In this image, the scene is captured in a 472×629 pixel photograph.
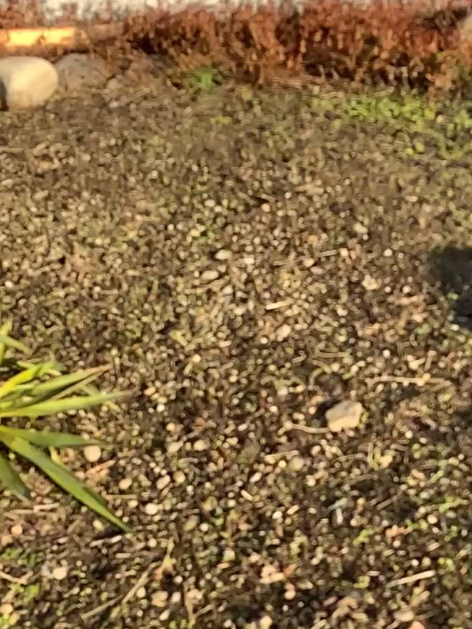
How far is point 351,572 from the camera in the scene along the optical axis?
191 cm

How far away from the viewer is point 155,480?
2.23 meters

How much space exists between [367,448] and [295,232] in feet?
4.13

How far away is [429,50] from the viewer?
4.89 m

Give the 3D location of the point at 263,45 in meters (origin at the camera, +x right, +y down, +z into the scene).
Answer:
(0.13, -1.22, 5.07)

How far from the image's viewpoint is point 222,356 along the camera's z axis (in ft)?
8.88

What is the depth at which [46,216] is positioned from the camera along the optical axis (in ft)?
12.0

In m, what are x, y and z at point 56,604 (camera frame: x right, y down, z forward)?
(-0.32, 0.52, 1.93)

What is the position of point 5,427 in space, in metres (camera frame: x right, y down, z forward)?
(-0.48, 0.24, 2.27)

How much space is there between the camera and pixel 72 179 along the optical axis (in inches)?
156

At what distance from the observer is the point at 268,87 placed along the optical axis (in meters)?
4.89

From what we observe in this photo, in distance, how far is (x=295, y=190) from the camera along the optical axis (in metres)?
3.75

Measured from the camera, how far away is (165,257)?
3284 mm
